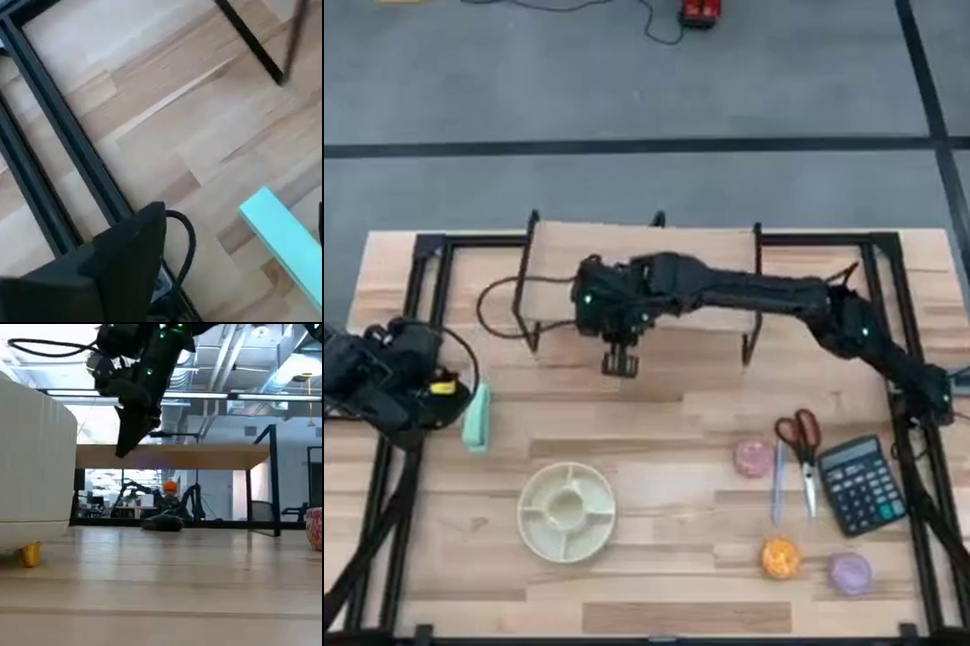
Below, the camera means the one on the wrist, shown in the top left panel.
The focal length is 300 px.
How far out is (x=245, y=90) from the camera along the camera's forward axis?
279 millimetres

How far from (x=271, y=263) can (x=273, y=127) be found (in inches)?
4.72

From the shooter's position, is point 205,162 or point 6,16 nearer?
point 205,162

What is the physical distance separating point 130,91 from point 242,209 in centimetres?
16.6

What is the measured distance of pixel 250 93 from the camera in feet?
0.911

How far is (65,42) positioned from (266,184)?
0.857 ft

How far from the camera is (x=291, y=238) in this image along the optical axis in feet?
0.662

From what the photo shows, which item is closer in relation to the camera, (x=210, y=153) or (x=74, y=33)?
(x=210, y=153)

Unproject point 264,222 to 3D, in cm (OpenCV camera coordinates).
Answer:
(7.7, 4.6, 21.5)

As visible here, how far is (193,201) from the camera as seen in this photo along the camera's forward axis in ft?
0.896

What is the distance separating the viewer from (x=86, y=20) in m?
0.347

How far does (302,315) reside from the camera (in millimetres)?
226

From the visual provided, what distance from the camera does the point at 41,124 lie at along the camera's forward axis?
1.096 feet

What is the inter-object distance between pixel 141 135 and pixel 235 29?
14.1cm

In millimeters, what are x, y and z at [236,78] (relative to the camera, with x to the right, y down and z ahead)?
(73, -80, 284)

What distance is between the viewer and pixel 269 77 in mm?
275

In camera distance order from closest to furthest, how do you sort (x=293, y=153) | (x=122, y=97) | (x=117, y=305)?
(x=117, y=305)
(x=293, y=153)
(x=122, y=97)

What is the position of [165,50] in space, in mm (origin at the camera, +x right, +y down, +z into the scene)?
(5, -113, 313)

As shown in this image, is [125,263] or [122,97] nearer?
[125,263]

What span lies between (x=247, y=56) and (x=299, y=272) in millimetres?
202

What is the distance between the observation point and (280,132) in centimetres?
26.2

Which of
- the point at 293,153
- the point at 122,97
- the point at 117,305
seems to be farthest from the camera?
the point at 122,97

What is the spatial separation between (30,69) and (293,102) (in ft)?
0.879
